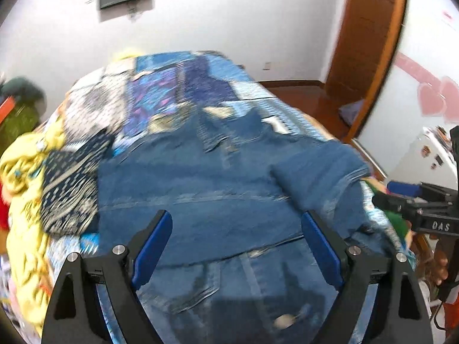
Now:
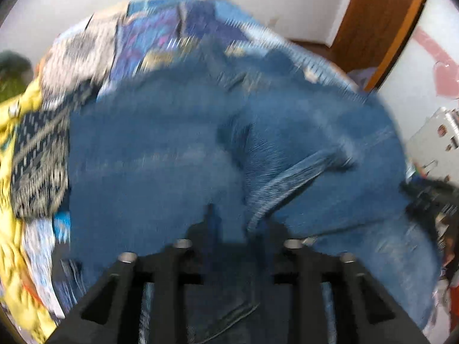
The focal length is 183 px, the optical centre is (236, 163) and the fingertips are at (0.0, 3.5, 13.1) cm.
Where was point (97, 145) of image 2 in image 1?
[119, 187]
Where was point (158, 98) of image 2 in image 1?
[163, 156]
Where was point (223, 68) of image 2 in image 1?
[208, 136]
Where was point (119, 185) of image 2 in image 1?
[137, 215]
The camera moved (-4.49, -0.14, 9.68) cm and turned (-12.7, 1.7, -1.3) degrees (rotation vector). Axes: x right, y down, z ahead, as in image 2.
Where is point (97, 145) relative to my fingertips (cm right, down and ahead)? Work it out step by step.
In image 1: (119, 187)
Lens distortion: too large to triangulate
Estimated depth ≈ 17.3 cm
Right of the camera ≈ -16.9 cm
Down from the camera ≈ -2.2 cm
From the fingertips = (right, down, depth) - fingertips = (-16.9, -2.2, 17.3) - (0.0, 3.5, 13.1) = (-16.9, -5.7, 4.2) cm
Would the fingertips close on that exact spot? no
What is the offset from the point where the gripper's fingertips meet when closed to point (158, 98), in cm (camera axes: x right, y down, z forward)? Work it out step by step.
In image 1: (163, 156)
Lens distortion: too large to triangulate
Estimated depth ≈ 20.5 cm
Right of the camera ≈ -9.9 cm
Down from the camera ≈ -8.3 cm
From the fingertips = (right, down, depth) - fingertips = (-9.9, -8.3, 20.5) - (0.0, 3.5, 13.1) = (-9.9, -11.8, 7.4) cm
Would the fingertips close on that exact spot? no
